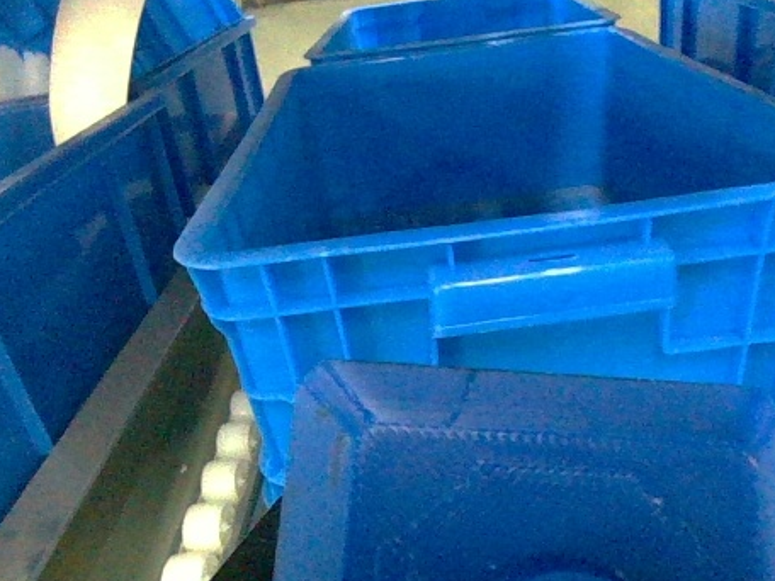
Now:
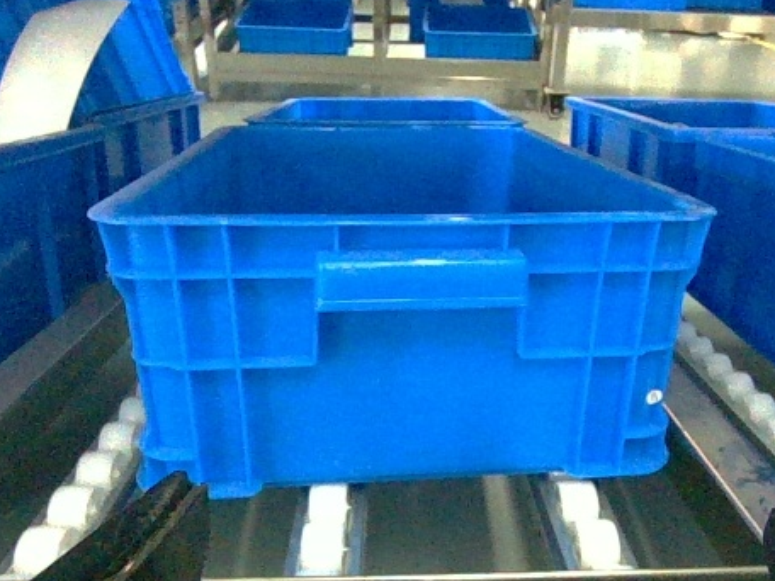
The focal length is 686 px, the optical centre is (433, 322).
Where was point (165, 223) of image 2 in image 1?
[259, 262]
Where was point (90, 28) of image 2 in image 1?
out of view
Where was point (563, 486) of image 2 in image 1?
hidden
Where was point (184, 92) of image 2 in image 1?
[235, 21]
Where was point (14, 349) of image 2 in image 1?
[117, 346]
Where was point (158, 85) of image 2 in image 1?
[208, 21]
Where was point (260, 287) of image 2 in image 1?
[369, 312]
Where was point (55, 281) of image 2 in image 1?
[143, 267]
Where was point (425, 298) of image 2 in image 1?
[558, 311]
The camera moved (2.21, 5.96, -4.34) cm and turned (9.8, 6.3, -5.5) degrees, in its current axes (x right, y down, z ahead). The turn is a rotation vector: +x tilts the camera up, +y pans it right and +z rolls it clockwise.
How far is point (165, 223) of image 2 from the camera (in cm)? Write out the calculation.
Match in image 1: (259, 262)
Lens distortion: small
With the camera's turn undone = (259, 262) rotated by (-9.8, -6.3, 5.5) degrees = (178, 359)
Shift in y = 359 - 223 = 136 px
Pixels from centre = 359 - 322 = 37 px
Depth = (focal length × move down - pixels from centre × move ahead) / shift = (686 × 5.96 - 37 × (-4.34)) / 136 = (4088.56 - (-160.58)) / 136 = 4249.14 / 136 = 31.2 cm
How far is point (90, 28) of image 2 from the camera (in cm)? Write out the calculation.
Match in image 1: out of view, so can't triangulate
Estimated depth ≈ 65.0 cm
